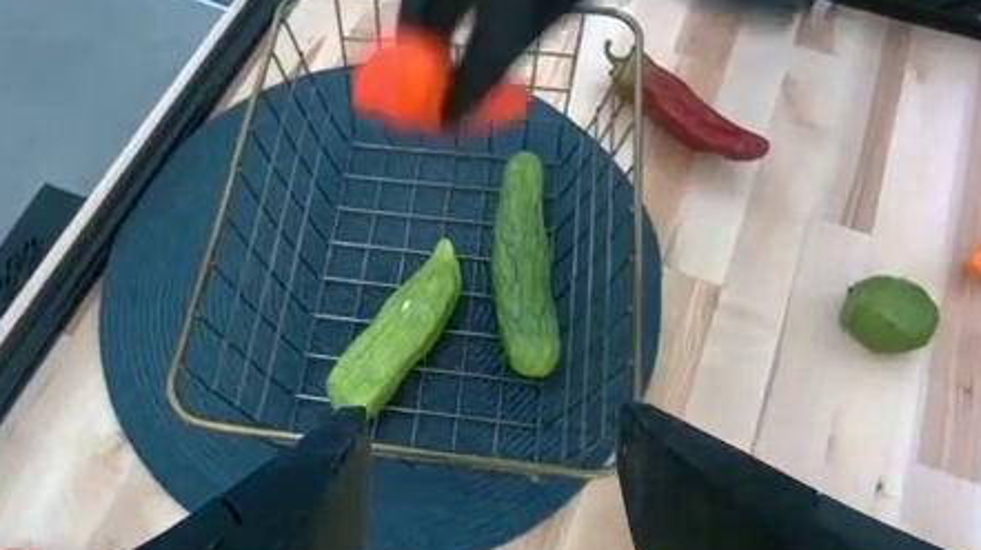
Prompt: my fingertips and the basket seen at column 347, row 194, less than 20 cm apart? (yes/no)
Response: No.

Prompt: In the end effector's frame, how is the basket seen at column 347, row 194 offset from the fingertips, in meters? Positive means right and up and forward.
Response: (-0.070, -0.042, 0.431)

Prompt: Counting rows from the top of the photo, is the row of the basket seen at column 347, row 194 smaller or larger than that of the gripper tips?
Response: Smaller.

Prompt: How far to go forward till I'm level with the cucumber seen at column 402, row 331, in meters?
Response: 0.315

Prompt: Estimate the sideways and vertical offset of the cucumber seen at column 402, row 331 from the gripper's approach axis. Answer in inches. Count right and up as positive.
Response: (-1.0, -4.2)

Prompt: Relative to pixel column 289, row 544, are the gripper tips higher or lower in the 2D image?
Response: Higher.

